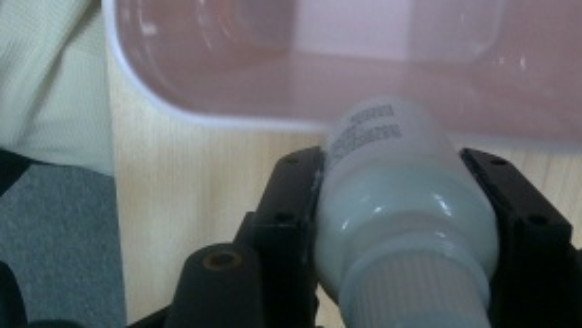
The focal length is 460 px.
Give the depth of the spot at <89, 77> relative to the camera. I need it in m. The spot at <89, 77> sits about 0.292 meters away.
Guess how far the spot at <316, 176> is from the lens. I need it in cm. It's 9.5 centimeters away.
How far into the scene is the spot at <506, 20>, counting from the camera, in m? Estimated at 0.226 meters.
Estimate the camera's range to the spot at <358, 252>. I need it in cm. I'd say 7.1 centimeters.
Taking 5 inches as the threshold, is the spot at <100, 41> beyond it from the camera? Yes.
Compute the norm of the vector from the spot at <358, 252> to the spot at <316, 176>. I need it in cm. Around 2.7 centimeters, point to point.
